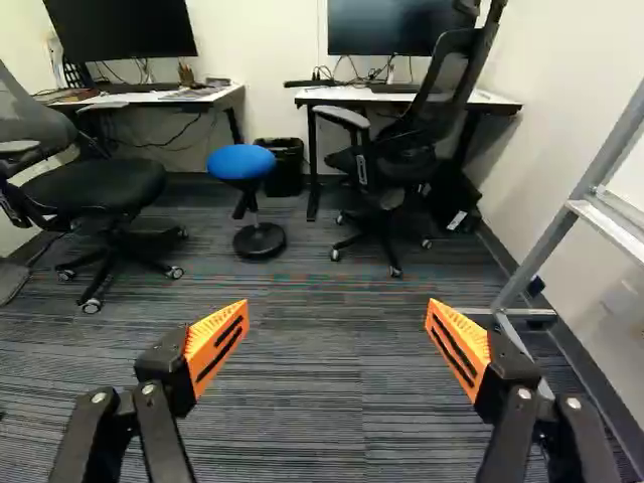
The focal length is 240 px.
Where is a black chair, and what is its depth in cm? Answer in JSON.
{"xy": [439, 96], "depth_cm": 86.7}
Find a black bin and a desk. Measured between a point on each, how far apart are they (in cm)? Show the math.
Black bin: pixel (285, 166), depth ≈ 183.2 cm
Desk: pixel (331, 96), depth ≈ 133.2 cm
Offset in the image plane ≈ 41.3 cm
Depth offset = 183.2 − 133.2 = 50.0 cm
Distance = √(offset in the image plane² + depth offset²) = √(41.3² + 50.0²) = 64.9 cm
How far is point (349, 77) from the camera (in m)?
1.660
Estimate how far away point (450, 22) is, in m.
1.323
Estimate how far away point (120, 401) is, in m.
0.102
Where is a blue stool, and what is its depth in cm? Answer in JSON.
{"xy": [242, 162], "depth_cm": 109.9}
